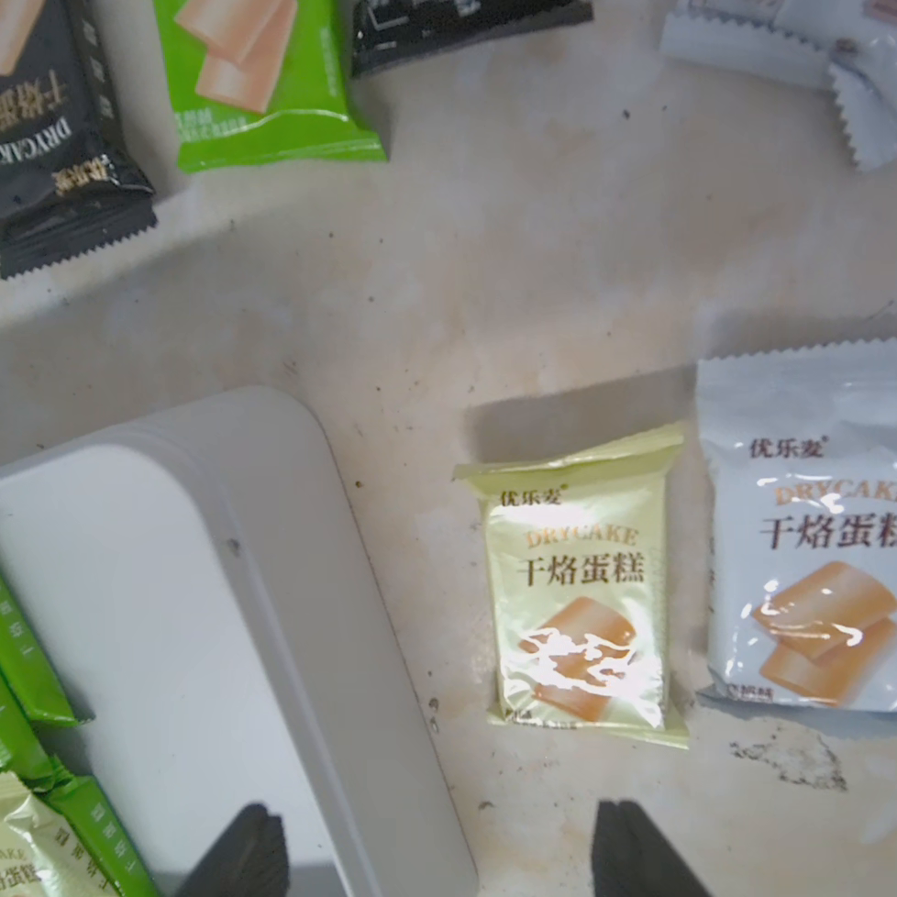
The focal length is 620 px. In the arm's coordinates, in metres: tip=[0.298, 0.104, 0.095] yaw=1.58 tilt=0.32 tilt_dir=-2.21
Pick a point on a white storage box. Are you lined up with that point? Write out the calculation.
White storage box: pixel (171, 537)
Going straight down, the gripper lands at: (515, 588)
Offset right in the picture ≈ -0.110 m
Offset up in the picture ≈ -0.003 m
Picture right, in the arm's axes = (cos(yaw), sin(yaw)) = (cos(1.58), sin(1.58)) = (-0.009, 1.000)
Picture up, in the arm's axes = (-sin(yaw), cos(yaw)) = (-1.000, -0.009)
Move = offset right * picture right + offset up * picture up = -0.110 * (-0.009, 1.000) + (-0.003) * (-1.000, -0.009) = (0.004, -0.110) m
New position = tip + move = (0.298, 0.104) + (0.004, -0.110) = (0.302, -0.006) m
Distance to move = sqrt(0.004^2 + (-0.110)^2) = 0.110 m
Lined up (within 0.02 m)? 0.110 >= 0.02, so no
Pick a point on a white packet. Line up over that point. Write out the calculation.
White packet: pixel (831, 426)
Going straight down, the gripper lands at: (515, 588)
Offset right in the picture ≈ 0.068 m
Offset up in the picture ≈ 0.043 m
Picture right, in the arm's axes = (cos(yaw), sin(yaw)) = (cos(1.58), sin(1.58)) = (-0.009, 1.000)
Picture up, in the arm's axes = (-sin(yaw), cos(yaw)) = (-1.000, -0.009)
Move = offset right * picture right + offset up * picture up = 0.068 * (-0.009, 1.000) + 0.043 * (-1.000, -0.009) = (-0.044, 0.068) m
New position = tip + move = (0.298, 0.104) + (-0.044, 0.068) = (0.254, 0.172) m
Distance to move = sqrt((-0.044)^2 + 0.068^2) = 0.081 m
Lined up before moving (within 0.02 m)? 0.081 >= 0.02, so no
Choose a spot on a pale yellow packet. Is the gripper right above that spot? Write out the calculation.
Pale yellow packet: pixel (5, 844)
Going straight down, the gripper lands at: (515, 588)
Offset right in the picture ≈ -0.162 m
Offset up in the picture ≈ -0.097 m
Picture right, in the arm's axes = (cos(yaw), sin(yaw)) = (cos(1.58), sin(1.58)) = (-0.009, 1.000)
Picture up, in the arm's axes = (-sin(yaw), cos(yaw)) = (-1.000, -0.009)
Move = offset right * picture right + offset up * picture up = -0.162 * (-0.009, 1.000) + (-0.097) * (-1.000, -0.009) = (0.098, -0.161) m
New position = tip + move = (0.298, 0.104) + (0.098, -0.161) = (0.396, -0.057) m
Distance to move = sqrt(0.098^2 + (-0.161)^2) = 0.188 m
Lined up (within 0.02 m)? 0.188 >= 0.02, so no
